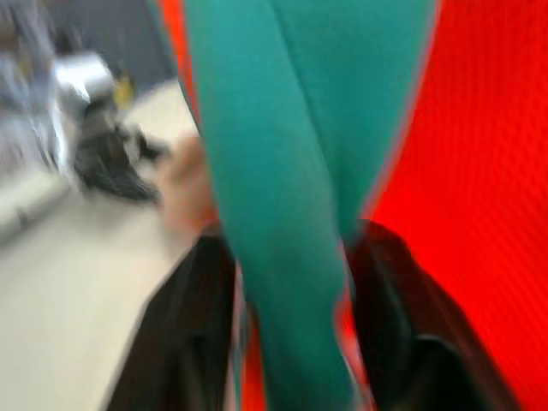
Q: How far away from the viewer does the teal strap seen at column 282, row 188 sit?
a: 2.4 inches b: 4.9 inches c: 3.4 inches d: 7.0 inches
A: a
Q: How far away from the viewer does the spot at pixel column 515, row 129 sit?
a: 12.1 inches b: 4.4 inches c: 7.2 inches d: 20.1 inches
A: b
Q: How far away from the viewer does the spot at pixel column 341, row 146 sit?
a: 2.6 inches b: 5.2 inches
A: a
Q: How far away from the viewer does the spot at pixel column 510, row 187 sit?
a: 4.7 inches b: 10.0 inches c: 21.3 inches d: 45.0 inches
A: a
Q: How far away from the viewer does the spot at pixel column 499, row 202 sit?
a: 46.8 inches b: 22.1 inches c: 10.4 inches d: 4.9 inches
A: d
